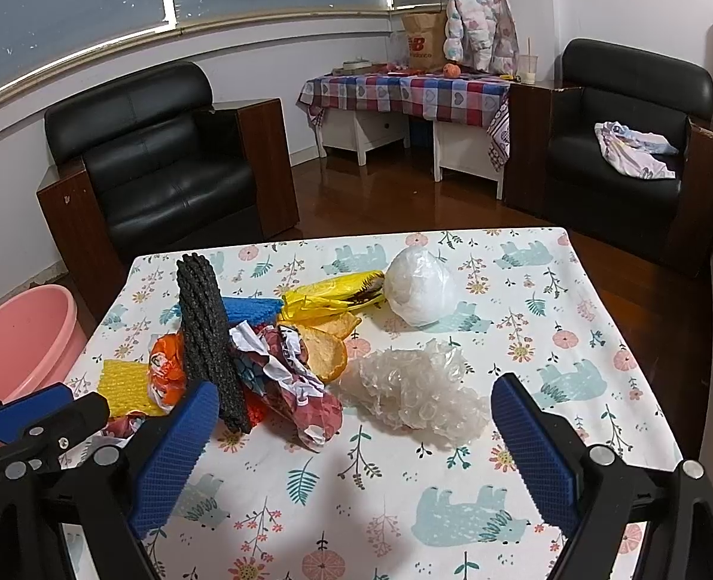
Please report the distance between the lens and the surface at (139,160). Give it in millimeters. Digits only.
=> 1271
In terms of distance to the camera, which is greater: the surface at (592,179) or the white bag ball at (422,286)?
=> surface at (592,179)
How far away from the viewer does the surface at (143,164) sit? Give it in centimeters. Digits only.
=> 128.7
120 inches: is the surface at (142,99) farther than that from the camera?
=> Nope
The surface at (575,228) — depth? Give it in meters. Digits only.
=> 1.254
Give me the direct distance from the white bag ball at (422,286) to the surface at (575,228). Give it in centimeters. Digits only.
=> 130.2
